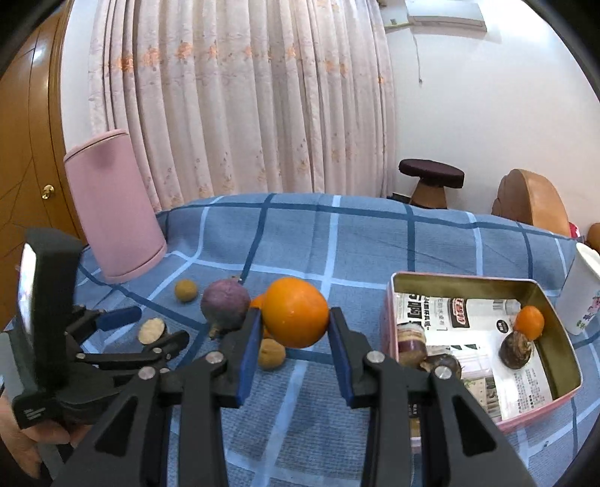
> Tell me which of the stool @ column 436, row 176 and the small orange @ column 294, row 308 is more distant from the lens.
The stool.
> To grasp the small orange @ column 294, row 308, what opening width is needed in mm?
37mm.
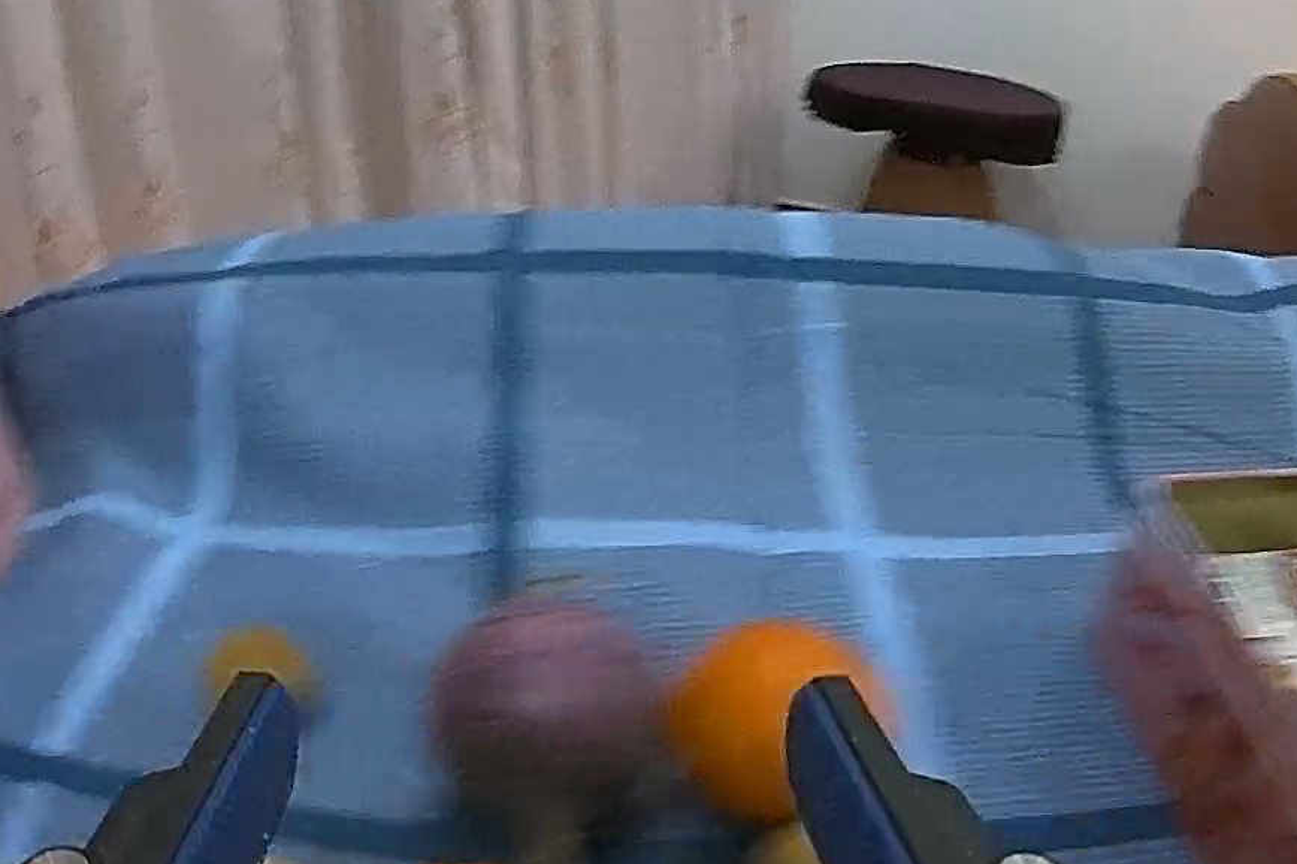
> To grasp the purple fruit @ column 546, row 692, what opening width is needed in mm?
45mm.
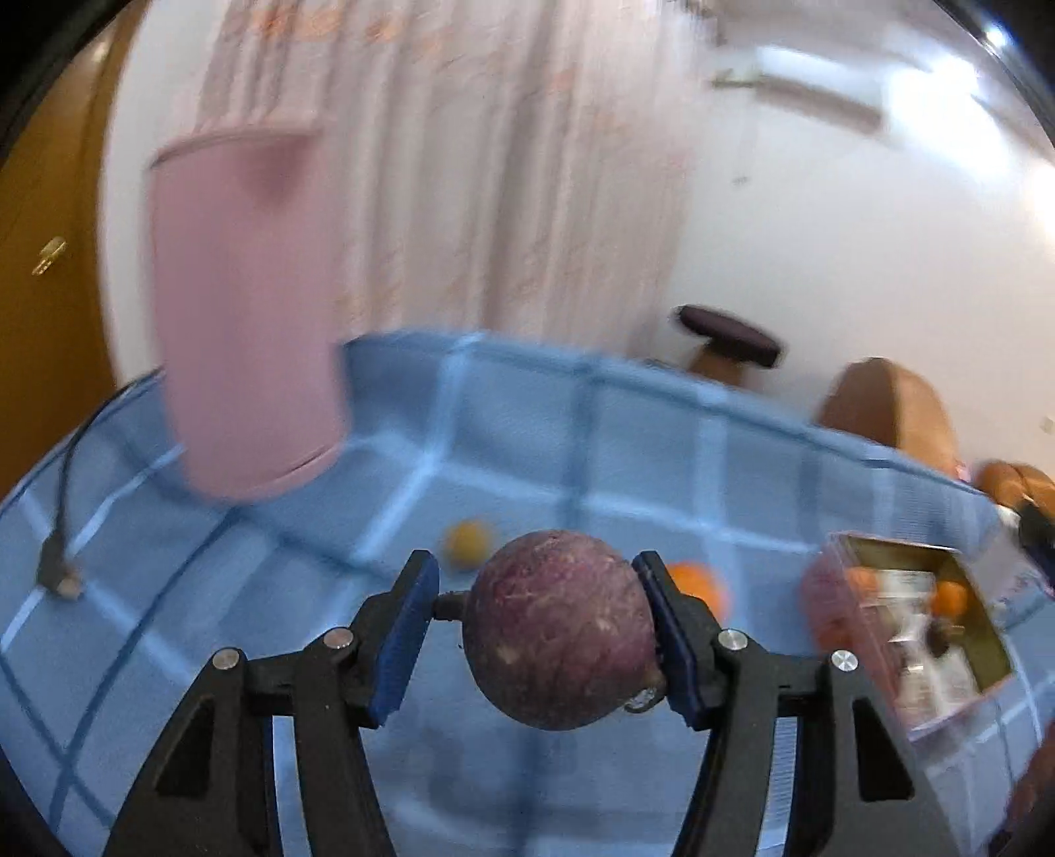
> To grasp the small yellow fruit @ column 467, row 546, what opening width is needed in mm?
25mm.
